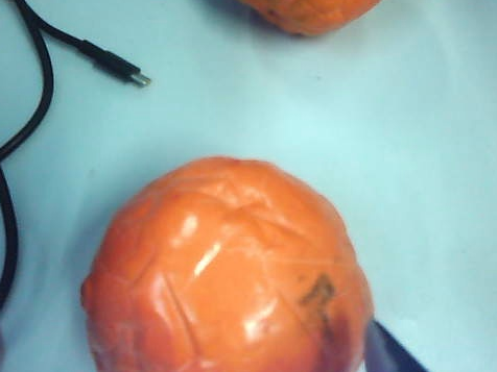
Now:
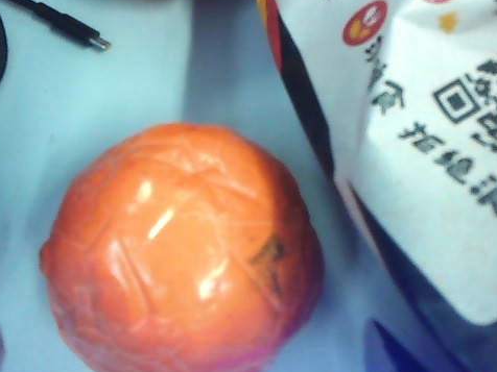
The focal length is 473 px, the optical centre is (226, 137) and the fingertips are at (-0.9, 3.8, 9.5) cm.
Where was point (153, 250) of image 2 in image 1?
[198, 288]
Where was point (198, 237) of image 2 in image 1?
[245, 274]
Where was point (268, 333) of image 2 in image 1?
out of view
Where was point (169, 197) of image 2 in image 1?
[215, 232]
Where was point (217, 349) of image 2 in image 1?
out of view
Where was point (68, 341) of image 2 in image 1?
out of view
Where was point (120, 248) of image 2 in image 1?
[165, 284]
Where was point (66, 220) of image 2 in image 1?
[108, 254]
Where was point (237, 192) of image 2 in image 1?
[285, 228]
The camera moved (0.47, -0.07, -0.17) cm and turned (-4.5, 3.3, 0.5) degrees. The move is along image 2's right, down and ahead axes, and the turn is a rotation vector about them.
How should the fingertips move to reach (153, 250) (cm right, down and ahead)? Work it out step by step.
In image 1: (198, 288)
Lens distortion: small
Without the rotation = (198, 288) rotated by (4.5, -3.3, -0.5) degrees = (173, 249)
Disparity in x = 173 − 153 = 20 px
Pixels from centre = 173 − 226 = -53 px
Depth = (focal length × move right − pixels from centre × move ahead) / disparity = (473 × 0.47 − (-53) × (-0.17)) / 20 = (222.31 − 9.01) / 20 = 213.3 / 20 = 10.7 cm
Right of the camera = (x − centre x) × depth / focal length = (153 − 226) × 10.7 / 473 = -1.7 cm
Down from the camera = (y − centre y) × depth / focal length = (250 − 137) × 10.7 / 473 = 2.6 cm
From the fingertips = (right, down, depth) − fingertips = (-1.7, 2.6, 10.7) − (-0.9, 3.8, 9.5) = (-0.8, -1.2, 1.2) cm
Between the fingers? no
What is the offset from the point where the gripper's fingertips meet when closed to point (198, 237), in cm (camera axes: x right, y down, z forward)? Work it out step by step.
In image 1: (245, 274)
Lens distortion: small
Without the rotation = (245, 274) rotated by (4.5, -3.3, -0.5) degrees = (219, 234)
Disparity in x = 219 − 198 = 21 px
Pixels from centre = 219 − 226 = -7 px
Depth = (focal length × move right − pixels from centre × move ahead) / disparity = (473 × 0.47 − (-7) × (-0.17)) / 21 = (222.31 − 1.19) / 21 = 221.12 / 21 = 10.5 cm
Right of the camera = (x − centre x) × depth / focal length = (198 − 226) × 10.5 / 473 = -0.6 cm
Down from the camera = (y − centre y) × depth / focal length = (237 − 137) × 10.5 / 473 = 2.2 cm
From the fingertips = (right, down, depth) − fingertips = (-0.6, 2.2, 10.5) − (-0.9, 3.8, 9.5) = (0.3, -1.6, 1.0) cm
Between the fingers? no
